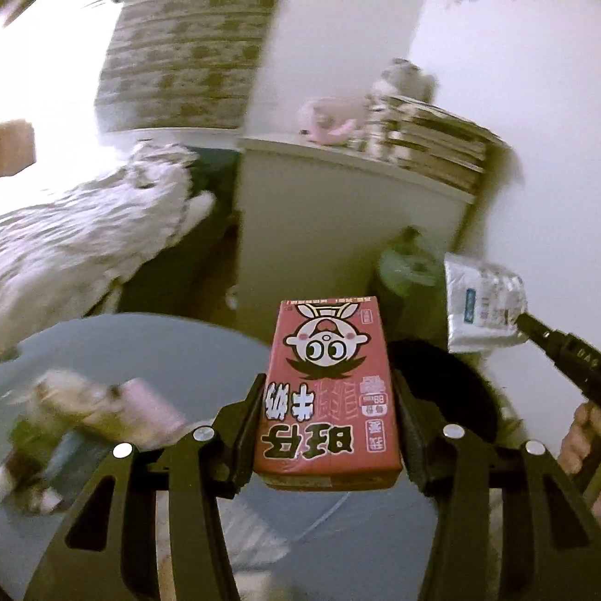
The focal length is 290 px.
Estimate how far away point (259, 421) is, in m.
0.09
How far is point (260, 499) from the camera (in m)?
0.19
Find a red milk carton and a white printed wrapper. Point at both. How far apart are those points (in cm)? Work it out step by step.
Red milk carton: pixel (329, 422), depth: about 9.0 cm
White printed wrapper: pixel (486, 297), depth: about 27.6 cm
Difference across the image: about 17.6 cm
Depth difference = 27.6 - 9.0 = 18.6 cm
Total distance = sqrt(difference across the image^2 + depth difference^2) = sqrt(17.6^2 + 18.6^2) = 25.6 cm
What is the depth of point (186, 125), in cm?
135.3
